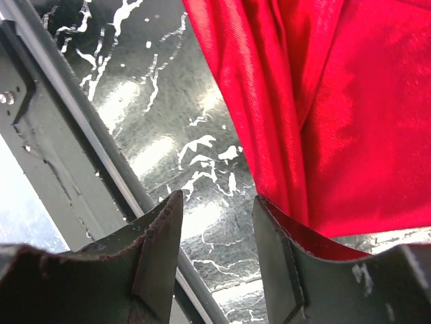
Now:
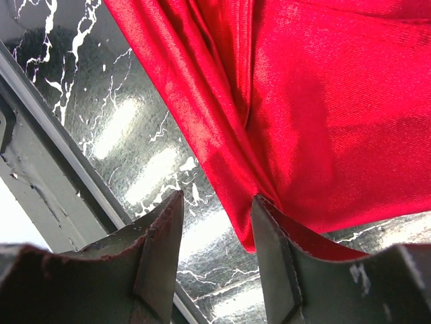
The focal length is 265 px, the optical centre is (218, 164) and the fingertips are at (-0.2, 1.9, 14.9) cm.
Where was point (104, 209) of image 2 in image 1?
[121, 191]
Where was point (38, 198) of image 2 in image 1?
[50, 174]
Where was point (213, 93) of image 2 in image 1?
[272, 85]
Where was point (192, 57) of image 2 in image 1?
[259, 44]
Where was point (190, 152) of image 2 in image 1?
[234, 141]
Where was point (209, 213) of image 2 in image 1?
[244, 204]
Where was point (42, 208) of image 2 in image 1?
[53, 184]
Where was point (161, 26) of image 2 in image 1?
[232, 7]
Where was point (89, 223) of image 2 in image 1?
[104, 204]
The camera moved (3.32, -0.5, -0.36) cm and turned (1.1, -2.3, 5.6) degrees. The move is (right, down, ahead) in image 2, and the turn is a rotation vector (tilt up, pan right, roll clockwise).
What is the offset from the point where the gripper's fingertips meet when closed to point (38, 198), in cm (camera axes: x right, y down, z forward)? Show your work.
Same point in image 1: (50, 174)
Lens distortion: small
With the camera's turn undone = (50, 174) rotated by (-1.1, 2.3, -5.6) degrees = (66, 194)
Disparity in x = 66 − 38 = 28 px
Pixels from centre = 66 − 218 = -152 px
Depth = (focal length × move right − pixels from centre × move ahead) ÷ disparity = (265 × 3.32 − (-152) × (-0.36)) ÷ 28 = (879.8 − 54.72) ÷ 28 = 825.08 ÷ 28 = 29.5 cm
Right of the camera ≈ -20.3 cm
Down from the camera ≈ 3.8 cm
Offset = (right, down, depth) − fingertips = (-20.3, 3.8, 29.5) − (-0.2, 1.9, 14.9) = (-20.1, 1.9, 14.6) cm
Between the fingers? no
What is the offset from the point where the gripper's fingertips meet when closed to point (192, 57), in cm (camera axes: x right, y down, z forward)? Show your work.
Same point in image 1: (259, 44)
Lens distortion: small
With the camera's turn undone = (259, 44) rotated by (-1.1, 2.3, -5.6) degrees = (258, 45)
Disparity in x = 258 − 192 = 66 px
Pixels from centre = 258 − 218 = 40 px
Depth = (focal length × move right − pixels from centre × move ahead) ÷ disparity = (265 × 3.32 − 40 × (-0.36)) ÷ 66 = (879.8 − (-14.4)) ÷ 66 = 894.2 ÷ 66 = 13.5 cm
Right of the camera = (x − centre x) × depth ÷ focal length = (192 − 218) × 13.5 ÷ 265 = -1.3 cm
Down from the camera = (y − centre y) × depth ÷ focal length = (57 − 164) × 13.5 ÷ 265 = -5.5 cm
Offset = (right, down, depth) − fingertips = (-1.3, -5.5, 13.5) − (-0.2, 1.9, 14.9) = (-1.1, -7.4, -1.4) cm
Between the fingers? no
